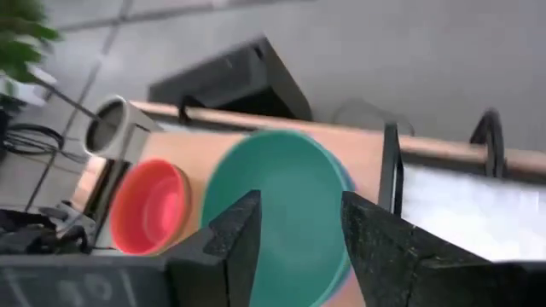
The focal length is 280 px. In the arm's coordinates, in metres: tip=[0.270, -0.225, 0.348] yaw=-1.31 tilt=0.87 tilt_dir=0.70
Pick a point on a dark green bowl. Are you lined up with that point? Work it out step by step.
Dark green bowl: pixel (279, 165)
Where the gripper would land if lowered vertically: (389, 253)
Error right in the picture ≈ -0.077 m
Error up in the picture ≈ 0.076 m
Picture right, in the arm's axes = (cos(yaw), sin(yaw)) = (cos(-1.31), sin(-1.31)) = (0.258, -0.966)
Picture up, in the arm's axes = (-sin(yaw), cos(yaw)) = (0.966, 0.258)
Move = error right * picture right + error up * picture up = -0.077 * (0.258, -0.966) + 0.076 * (0.966, 0.258) = (0.054, 0.094) m
Goal = tip + move = (0.270, -0.225) + (0.054, 0.094) = (0.324, -0.131) m
Distance to move = sqrt(0.054^2 + 0.094^2) = 0.108 m
Lined up (within 0.02 m)? 0.108 >= 0.02, so no
